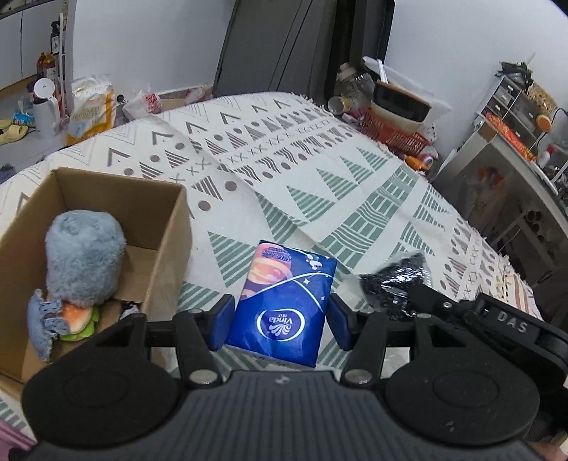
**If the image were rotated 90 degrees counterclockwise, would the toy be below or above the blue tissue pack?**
Below.

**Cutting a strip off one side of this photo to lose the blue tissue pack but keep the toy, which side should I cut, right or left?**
Right.

